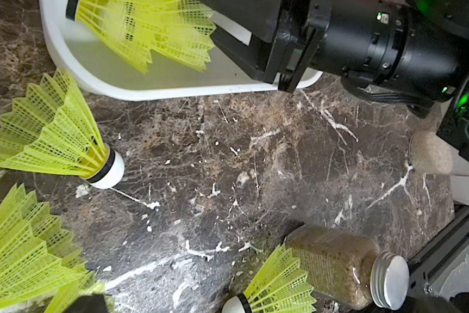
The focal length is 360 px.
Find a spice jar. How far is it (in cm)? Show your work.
Position in the image: (357, 274)
Edges: (285, 240), (406, 293)
Apparent size = √((406 - 285)² + (293 - 240)²) = 132 px
Physical size ≈ 11.9 cm
Depth = focal length · physical size / apparent size = 360 · 11.9 / 132 = 32.5 cm
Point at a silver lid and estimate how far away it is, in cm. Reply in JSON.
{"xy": [389, 274], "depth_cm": 30.8}
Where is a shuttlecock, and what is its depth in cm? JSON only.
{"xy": [277, 297], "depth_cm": 32.2}
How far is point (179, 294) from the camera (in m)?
0.303
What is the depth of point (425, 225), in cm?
59.3
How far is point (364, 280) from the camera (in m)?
0.318
